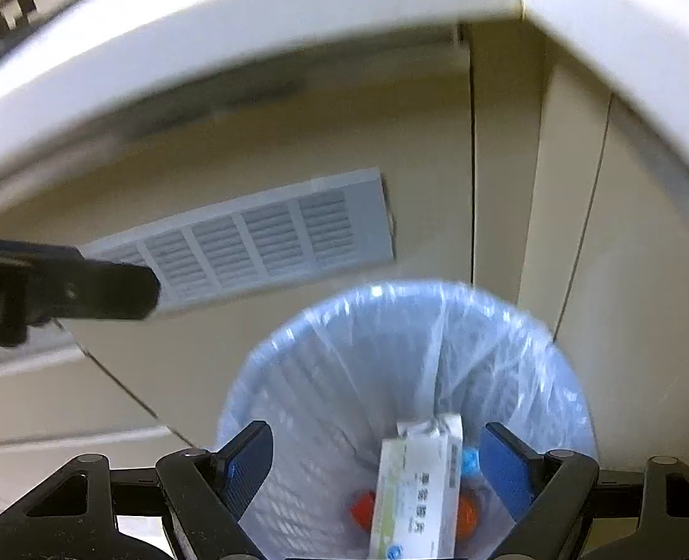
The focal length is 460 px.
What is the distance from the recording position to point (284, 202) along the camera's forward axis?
280 millimetres

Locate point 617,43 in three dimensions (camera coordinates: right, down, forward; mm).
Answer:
(90, -83, 125)

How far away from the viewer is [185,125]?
0.762 feet

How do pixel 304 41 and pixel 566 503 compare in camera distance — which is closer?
pixel 566 503

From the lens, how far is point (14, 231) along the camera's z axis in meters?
0.264

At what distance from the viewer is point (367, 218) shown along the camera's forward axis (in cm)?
29.4

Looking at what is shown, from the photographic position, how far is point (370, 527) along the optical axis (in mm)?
361

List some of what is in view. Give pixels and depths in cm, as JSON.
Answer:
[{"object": "box", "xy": [419, 496], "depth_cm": 33.7}, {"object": "bin", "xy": [314, 361], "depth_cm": 34.2}]

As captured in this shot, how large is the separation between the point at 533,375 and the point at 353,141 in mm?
189

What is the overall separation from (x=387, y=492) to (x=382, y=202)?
224 millimetres

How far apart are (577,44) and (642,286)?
0.112m

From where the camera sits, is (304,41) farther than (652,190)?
Yes

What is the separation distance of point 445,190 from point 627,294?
0.418 feet

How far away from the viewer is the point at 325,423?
35.5 cm

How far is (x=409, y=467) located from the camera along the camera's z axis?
35.5cm

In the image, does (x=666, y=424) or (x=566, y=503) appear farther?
(x=666, y=424)

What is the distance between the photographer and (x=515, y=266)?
0.342 m

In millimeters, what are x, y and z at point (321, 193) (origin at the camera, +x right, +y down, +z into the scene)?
(-14, -51, 278)
